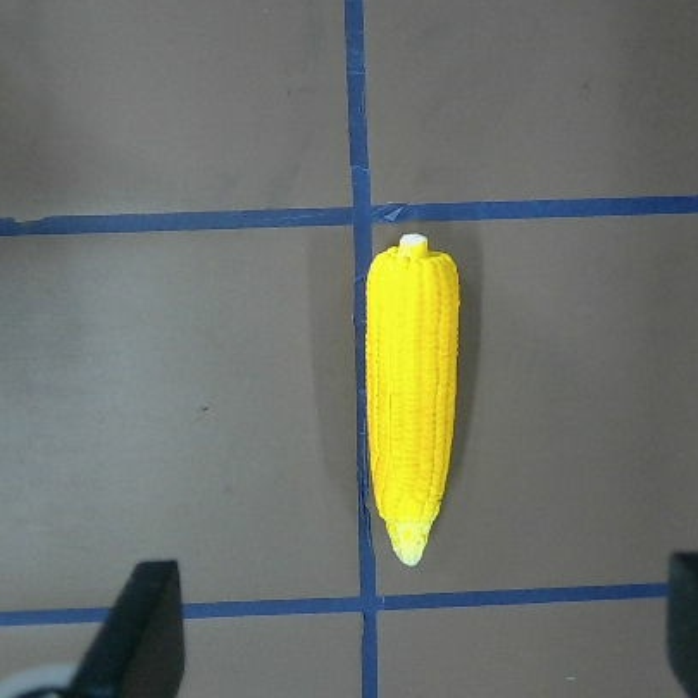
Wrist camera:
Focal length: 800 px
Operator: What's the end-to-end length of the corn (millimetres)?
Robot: My estimate is 189 millimetres.
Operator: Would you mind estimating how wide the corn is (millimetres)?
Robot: Probably around 46 millimetres.
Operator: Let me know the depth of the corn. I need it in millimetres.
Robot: Around 405 millimetres.
